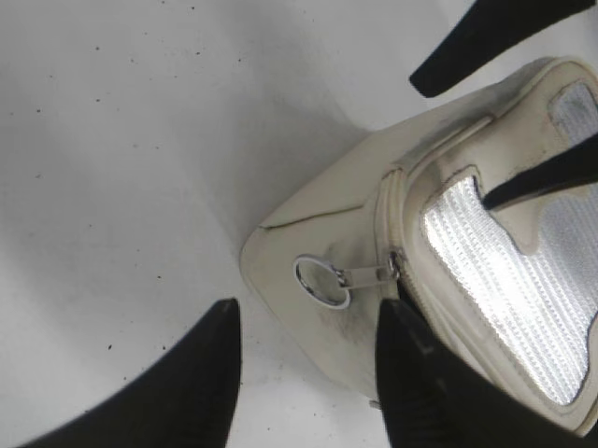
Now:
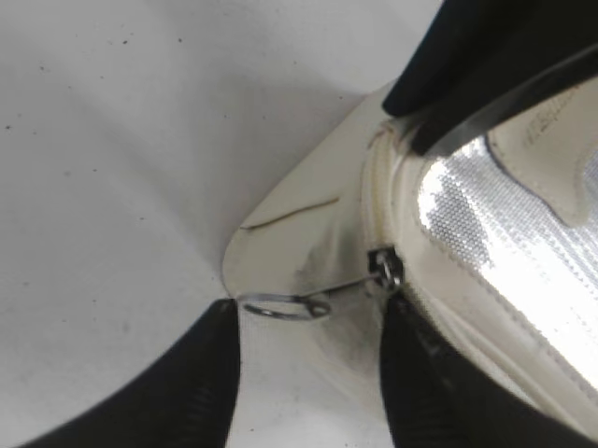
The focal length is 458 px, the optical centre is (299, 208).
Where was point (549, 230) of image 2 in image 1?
[508, 254]
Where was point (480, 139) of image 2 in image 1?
[471, 180]
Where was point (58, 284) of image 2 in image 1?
[113, 239]
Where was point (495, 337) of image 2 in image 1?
[459, 322]
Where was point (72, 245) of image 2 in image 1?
[129, 211]
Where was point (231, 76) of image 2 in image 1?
[273, 96]
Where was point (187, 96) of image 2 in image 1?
[236, 107]
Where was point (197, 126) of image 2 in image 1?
[240, 133]
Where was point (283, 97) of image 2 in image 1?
[311, 122]
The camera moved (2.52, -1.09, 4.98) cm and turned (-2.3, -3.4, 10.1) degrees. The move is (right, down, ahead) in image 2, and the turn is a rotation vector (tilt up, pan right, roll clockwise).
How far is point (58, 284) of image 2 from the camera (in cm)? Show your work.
Match in image 1: (113, 239)
Lens distortion: small
Without the rotation = (113, 239) rotated by (2.3, 3.4, -10.1) degrees = (151, 249)
Disparity in x = 151 - 58 = 93 px
Pixels from centre = 151 - 299 = -148 px
Depth = (focal length * move right - pixels from centre * move ahead) / disparity = (458 * 2.52 - (-148) * 4.98) / 93 = (1154.16 - (-737.04)) / 93 = 1891.2 / 93 = 20.3 cm
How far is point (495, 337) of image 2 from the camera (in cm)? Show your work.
Match in image 1: (459, 322)
Lens distortion: small
Without the rotation = (459, 322) rotated by (2.3, 3.4, -10.1) degrees = (505, 273)
Disparity in y = 273 - 337 = -64 px
Pixels from centre = 273 - 208 = 65 px
Depth = (focal length * move down - pixels from centre * move ahead) / disparity = (458 * (-1.09) - 65 * 4.98) / (-64) = (-499.22 - 323.7) / (-64) = -822.92 / (-64) = 12.9 cm
